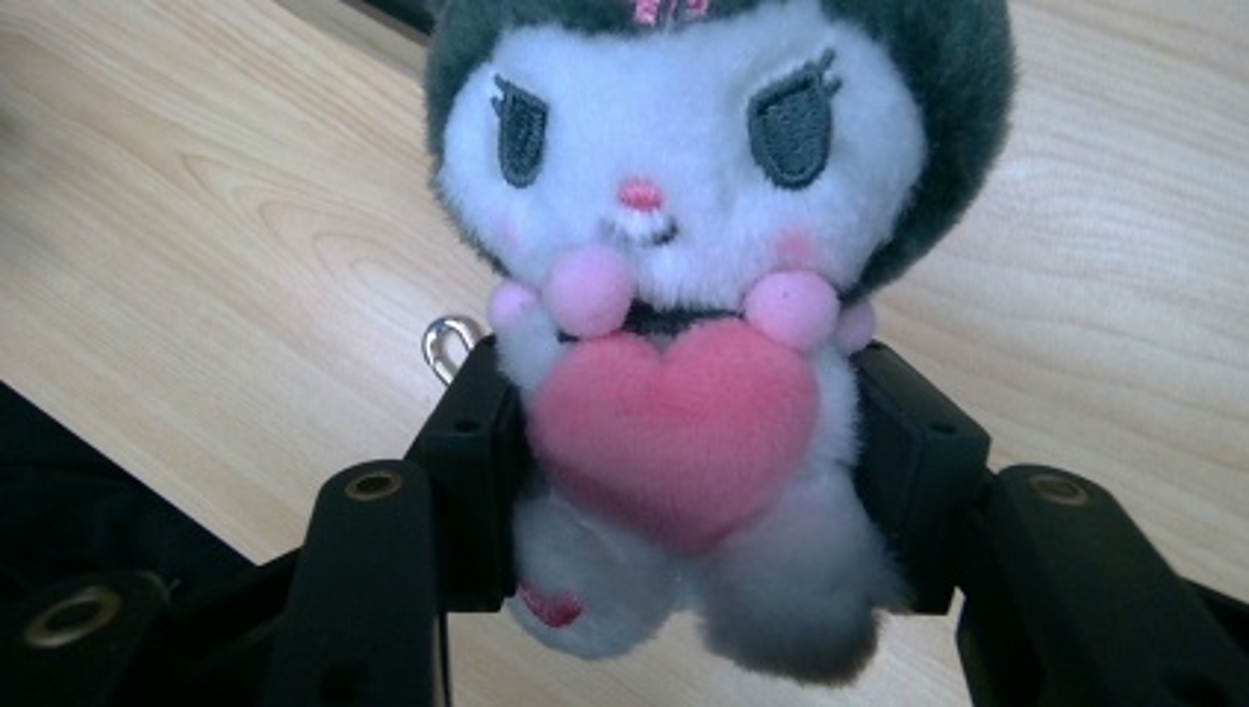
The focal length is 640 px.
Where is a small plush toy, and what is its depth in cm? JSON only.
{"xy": [714, 157], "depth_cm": 7.0}
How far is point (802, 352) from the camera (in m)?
0.078
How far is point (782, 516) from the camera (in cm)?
7.6
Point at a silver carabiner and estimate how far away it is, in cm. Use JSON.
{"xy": [449, 328], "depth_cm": 25.8}
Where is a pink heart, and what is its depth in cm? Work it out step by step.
Position in the image: (670, 431)
Endpoints: (613, 520), (731, 319)
Size in pixels = √((731 − 613)² + (520 − 319)²) = 233 px
True size ≈ 2.8 cm
Depth = focal length × true size / size in pixels = 640 × 2.8 / 233 = 7.7 cm
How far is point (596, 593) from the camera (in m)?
0.079
